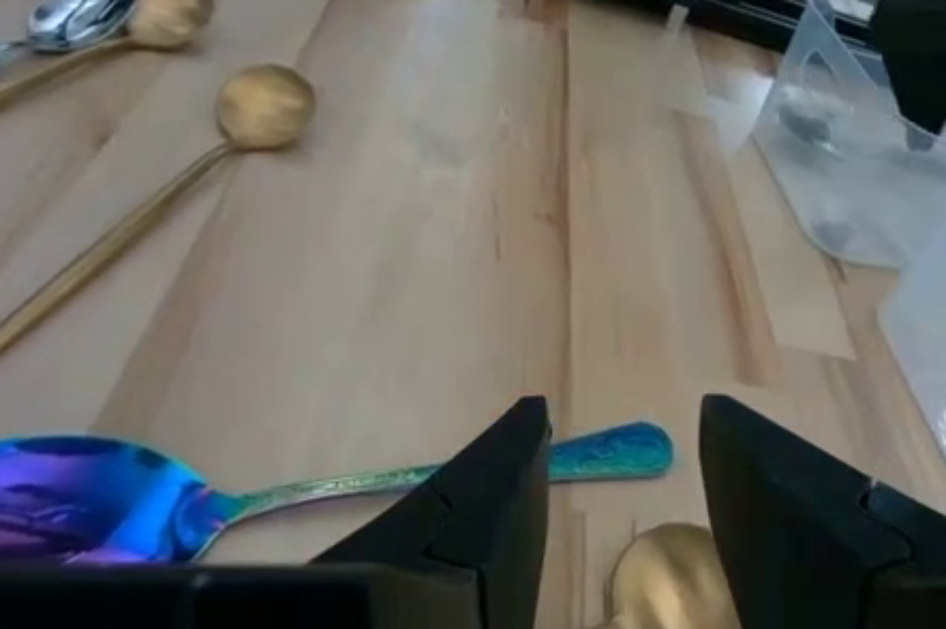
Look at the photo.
Query: How much lateral travel brings the tool tip in line with the gold spoon located at 670,595?
Result: 1.8 cm to the right
Query: What's the approach distance from the fingertips to the teal handle located at 617,452?
1: 2.2 cm 2: 1.0 cm 3: 10.7 cm 4: 4.9 cm
Result: 3
Query: Along the approach vector, what's the offset from the TCP to the gold spoon located at 670,595?
1: 1.3 cm 2: 5.9 cm 3: 2.8 cm
Result: 2
Query: Based on the wrist camera, what up or down move of the end effector aligns it with the gold spoon located at 670,595?
1: 9.1 cm down 2: 9.1 cm up
Result: 1
